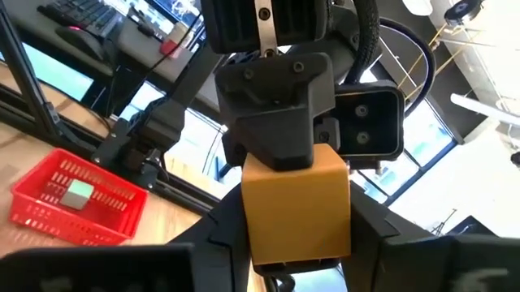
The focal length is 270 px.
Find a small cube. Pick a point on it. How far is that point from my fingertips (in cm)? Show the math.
Where the fingertips would meet: at (290, 192), depth: about 10.9 cm
Small cube: at (80, 191), depth: about 39.9 cm
Ahead = object depth - fingertip depth = 39.9 - 10.9 = 29.0 cm
Right of the fingertips: about -29.3 cm
Down from the fingertips: about 4.9 cm
Total distance = sqrt(ahead^2 + right^2 + down^2) = sqrt(29.0^2 + (-29.3)^2 + 4.9^2) = 41.5 cm
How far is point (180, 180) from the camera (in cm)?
63.8
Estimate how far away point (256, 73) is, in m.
0.14
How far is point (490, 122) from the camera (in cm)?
408.3
